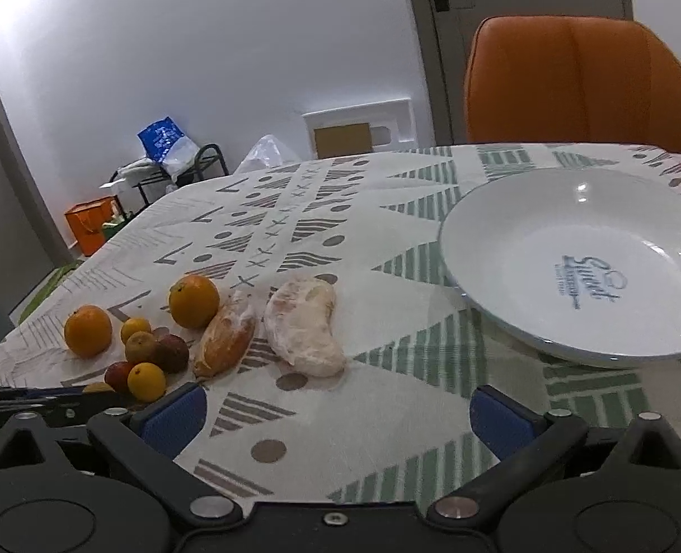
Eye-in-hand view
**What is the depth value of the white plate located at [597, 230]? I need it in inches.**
10.8 inches.

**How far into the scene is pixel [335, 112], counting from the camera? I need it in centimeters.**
165.1 centimeters.

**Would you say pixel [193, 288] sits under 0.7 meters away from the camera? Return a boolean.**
True

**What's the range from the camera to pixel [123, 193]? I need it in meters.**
1.998 meters.

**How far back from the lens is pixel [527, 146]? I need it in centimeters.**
44.2 centimeters.

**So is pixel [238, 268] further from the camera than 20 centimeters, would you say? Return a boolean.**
True

